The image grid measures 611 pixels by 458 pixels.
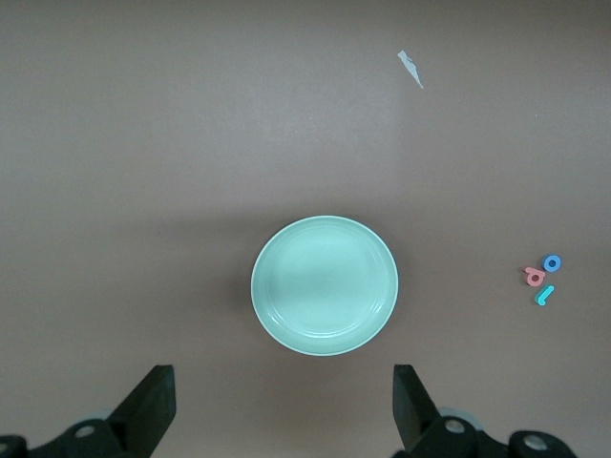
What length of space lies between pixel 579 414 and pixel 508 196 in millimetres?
382

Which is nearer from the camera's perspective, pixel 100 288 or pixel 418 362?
pixel 100 288

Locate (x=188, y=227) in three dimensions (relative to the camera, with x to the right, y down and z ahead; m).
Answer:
(-0.161, -0.007, 0.495)

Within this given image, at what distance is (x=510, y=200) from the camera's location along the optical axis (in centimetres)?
51.3

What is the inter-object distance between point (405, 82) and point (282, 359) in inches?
16.42

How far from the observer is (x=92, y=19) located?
441 mm

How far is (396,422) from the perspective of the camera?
14.4 centimetres

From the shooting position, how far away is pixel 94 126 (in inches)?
18.27

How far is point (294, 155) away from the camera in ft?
1.59

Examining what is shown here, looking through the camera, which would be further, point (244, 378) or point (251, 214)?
point (244, 378)

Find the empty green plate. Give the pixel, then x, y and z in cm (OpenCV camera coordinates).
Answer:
(325, 285), at (2.3, 7.4, 51.9)

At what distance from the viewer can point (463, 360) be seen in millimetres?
556

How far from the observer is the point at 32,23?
43.8 cm

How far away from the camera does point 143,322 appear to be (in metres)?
0.52

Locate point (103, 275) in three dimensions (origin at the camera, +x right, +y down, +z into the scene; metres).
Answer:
(-0.279, 0.057, 0.501)

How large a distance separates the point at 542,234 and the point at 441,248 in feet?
0.49

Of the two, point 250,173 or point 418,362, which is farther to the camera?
point 418,362

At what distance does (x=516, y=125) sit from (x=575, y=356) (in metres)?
0.37
